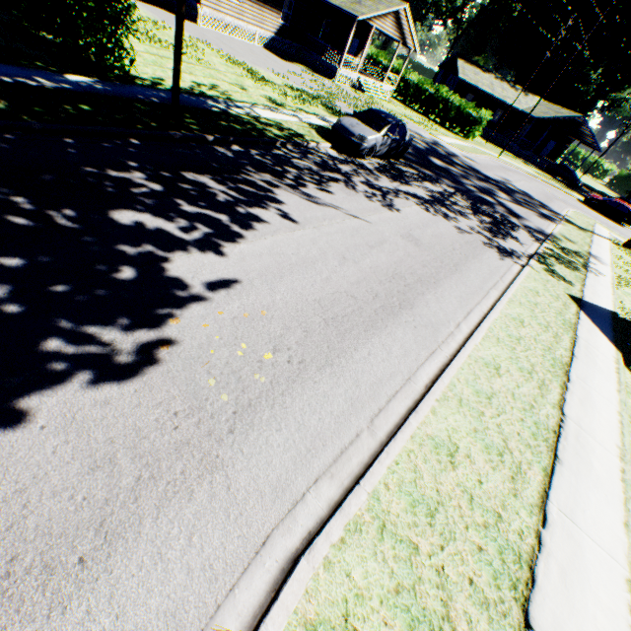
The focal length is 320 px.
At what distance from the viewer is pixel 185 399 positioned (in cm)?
372

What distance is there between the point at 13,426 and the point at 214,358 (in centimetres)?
201

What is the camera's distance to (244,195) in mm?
7641

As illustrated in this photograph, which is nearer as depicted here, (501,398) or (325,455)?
(325,455)

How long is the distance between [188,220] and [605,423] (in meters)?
9.29

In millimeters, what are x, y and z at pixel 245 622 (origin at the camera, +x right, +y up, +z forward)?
(-585, -2550, 2619)

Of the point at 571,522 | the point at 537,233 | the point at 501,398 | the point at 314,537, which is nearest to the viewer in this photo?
the point at 314,537

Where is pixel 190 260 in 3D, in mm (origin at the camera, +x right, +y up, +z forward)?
(-2129, 934, 5387)

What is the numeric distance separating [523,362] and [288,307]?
5.29m

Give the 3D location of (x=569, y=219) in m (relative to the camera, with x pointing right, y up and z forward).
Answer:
(17.93, 6.79, 22.28)

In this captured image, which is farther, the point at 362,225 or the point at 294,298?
the point at 362,225

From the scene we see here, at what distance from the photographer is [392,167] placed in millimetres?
14789

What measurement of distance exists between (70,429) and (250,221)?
5099mm

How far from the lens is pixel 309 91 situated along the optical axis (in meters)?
20.3

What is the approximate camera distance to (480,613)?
3.21 m

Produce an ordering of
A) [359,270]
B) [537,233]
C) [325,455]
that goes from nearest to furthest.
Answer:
1. [325,455]
2. [359,270]
3. [537,233]

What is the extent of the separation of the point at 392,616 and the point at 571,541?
9.74 feet

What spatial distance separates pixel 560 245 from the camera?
1582cm

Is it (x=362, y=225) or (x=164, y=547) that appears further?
(x=362, y=225)

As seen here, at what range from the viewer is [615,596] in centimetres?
388

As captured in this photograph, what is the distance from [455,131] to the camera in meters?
36.2

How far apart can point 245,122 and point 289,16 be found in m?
23.2

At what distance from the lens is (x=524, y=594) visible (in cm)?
350
